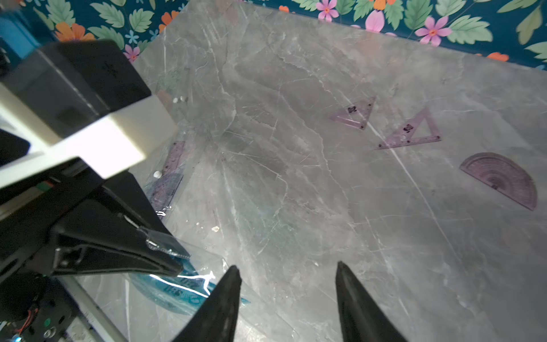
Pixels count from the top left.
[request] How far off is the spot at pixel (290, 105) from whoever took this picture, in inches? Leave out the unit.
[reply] 15.9
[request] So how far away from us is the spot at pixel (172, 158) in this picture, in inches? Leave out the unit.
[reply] 15.9
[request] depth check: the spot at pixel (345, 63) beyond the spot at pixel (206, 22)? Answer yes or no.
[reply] No.
